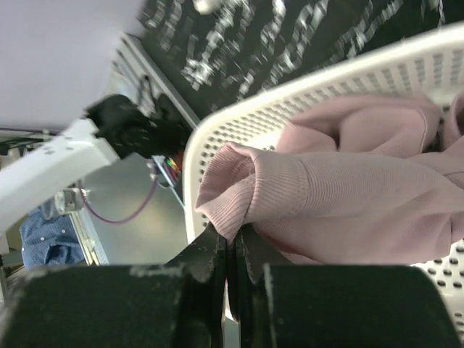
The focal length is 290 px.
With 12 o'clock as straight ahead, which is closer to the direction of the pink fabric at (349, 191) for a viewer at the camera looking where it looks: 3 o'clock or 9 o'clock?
3 o'clock.
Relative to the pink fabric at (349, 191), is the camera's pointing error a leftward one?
Yes.
